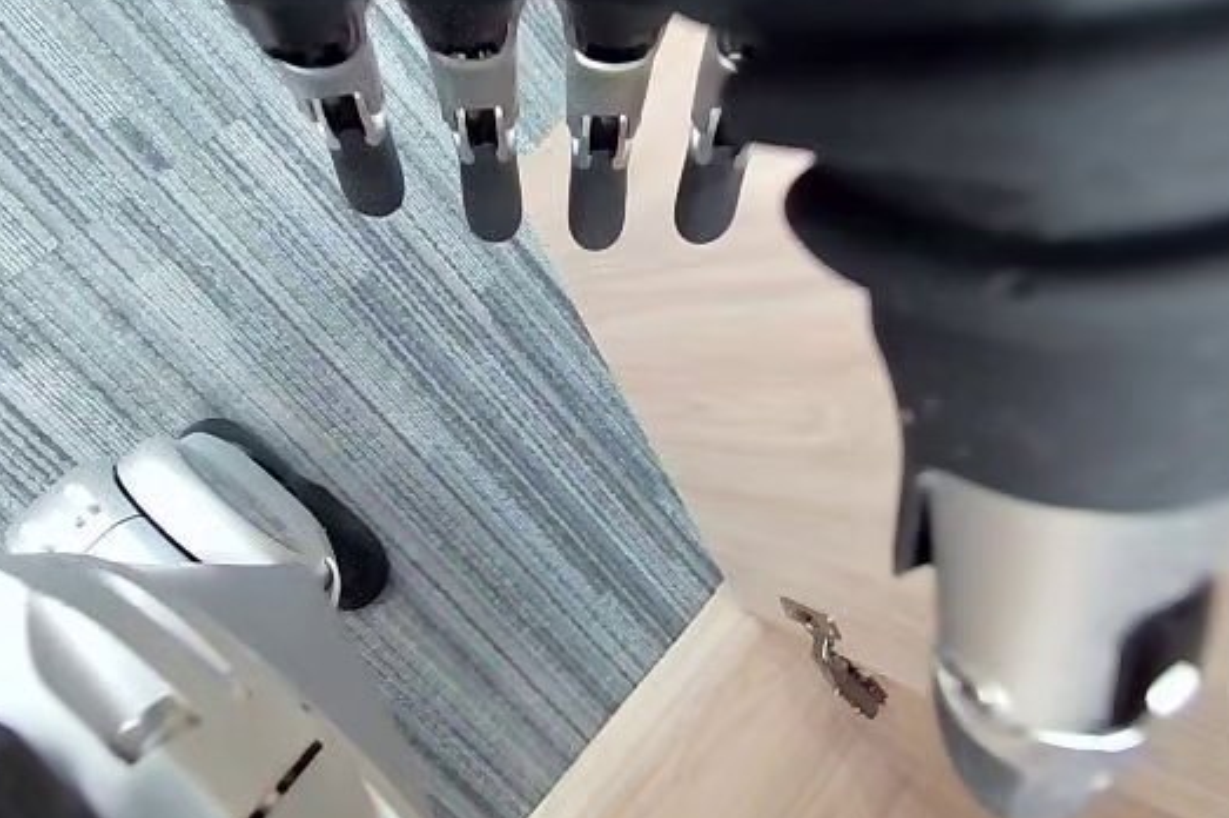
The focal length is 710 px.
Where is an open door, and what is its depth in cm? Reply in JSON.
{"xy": [833, 485], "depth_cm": 41.5}
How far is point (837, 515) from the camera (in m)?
0.428
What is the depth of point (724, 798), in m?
0.607
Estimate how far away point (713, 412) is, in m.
0.488
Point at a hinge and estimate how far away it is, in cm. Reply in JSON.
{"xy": [833, 654], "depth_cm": 54.1}
